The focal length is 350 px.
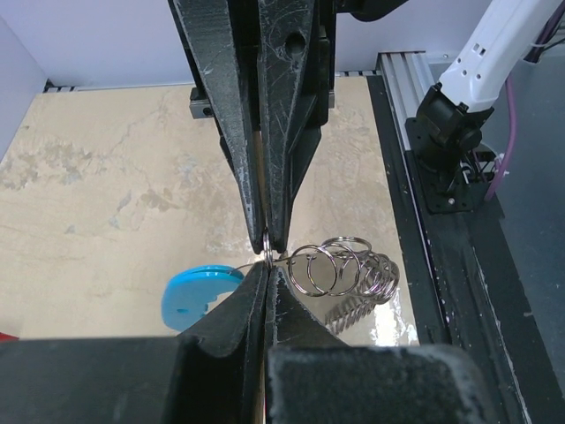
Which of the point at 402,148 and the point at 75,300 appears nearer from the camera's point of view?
the point at 75,300

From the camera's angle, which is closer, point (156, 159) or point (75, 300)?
point (75, 300)

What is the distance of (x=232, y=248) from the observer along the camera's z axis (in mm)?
524

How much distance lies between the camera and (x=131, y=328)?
1.545 ft

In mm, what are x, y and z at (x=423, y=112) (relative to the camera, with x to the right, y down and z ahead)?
(193, -146, 489)

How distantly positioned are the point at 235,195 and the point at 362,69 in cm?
43.1

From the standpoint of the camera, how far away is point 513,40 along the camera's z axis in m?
0.37

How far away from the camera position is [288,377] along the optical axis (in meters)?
0.03

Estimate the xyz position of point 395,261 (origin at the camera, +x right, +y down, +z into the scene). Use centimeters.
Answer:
(15.6, 6.7, 50.1)

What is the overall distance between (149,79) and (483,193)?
28.21 inches

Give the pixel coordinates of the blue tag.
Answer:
(199, 296)

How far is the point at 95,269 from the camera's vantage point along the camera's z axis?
0.52 m

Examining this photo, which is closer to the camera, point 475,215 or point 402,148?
point 475,215

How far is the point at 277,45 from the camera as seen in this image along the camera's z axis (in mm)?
126

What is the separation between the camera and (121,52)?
716mm

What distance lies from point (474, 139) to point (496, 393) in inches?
12.66

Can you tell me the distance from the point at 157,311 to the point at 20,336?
0.19 meters

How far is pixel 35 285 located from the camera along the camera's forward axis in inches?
20.03
